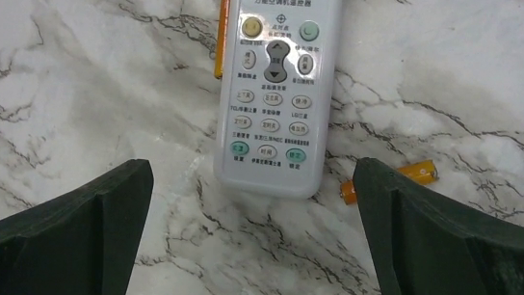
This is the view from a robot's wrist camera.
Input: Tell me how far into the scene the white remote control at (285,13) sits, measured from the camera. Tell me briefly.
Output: About 6.4 inches.
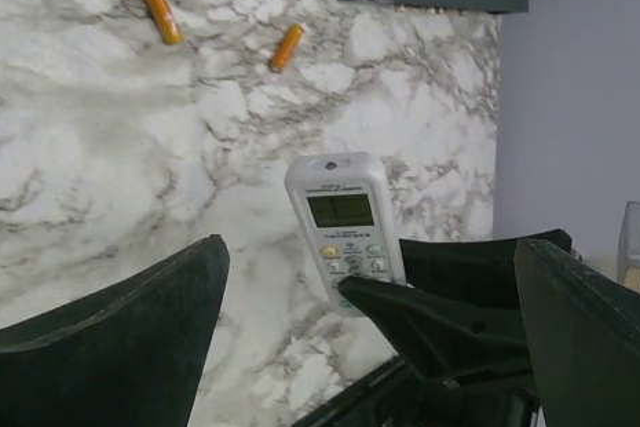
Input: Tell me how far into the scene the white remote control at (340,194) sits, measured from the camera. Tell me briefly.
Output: About 10.3 inches.
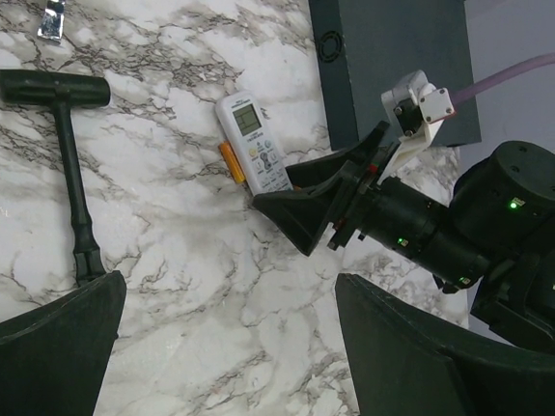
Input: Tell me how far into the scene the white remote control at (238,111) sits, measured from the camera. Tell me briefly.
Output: About 14.7 inches.
